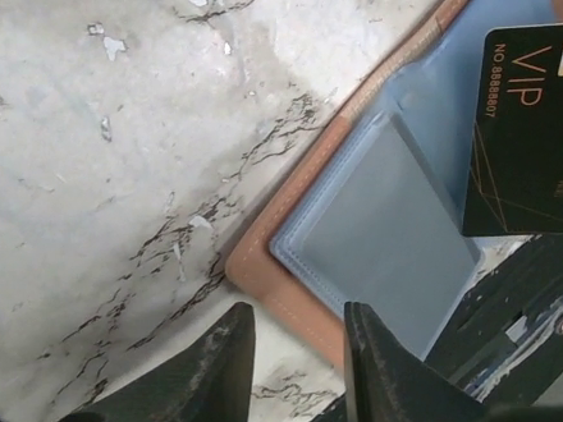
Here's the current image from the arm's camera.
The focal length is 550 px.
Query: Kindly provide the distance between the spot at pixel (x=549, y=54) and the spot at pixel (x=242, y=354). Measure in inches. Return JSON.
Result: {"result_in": 4.7}
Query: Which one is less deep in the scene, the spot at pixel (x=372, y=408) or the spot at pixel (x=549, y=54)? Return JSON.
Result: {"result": "spot at pixel (x=372, y=408)"}
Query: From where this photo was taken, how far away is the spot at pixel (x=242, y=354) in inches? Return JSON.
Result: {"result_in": 4.5}
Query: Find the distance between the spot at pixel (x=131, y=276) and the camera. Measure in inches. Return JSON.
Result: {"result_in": 5.8}
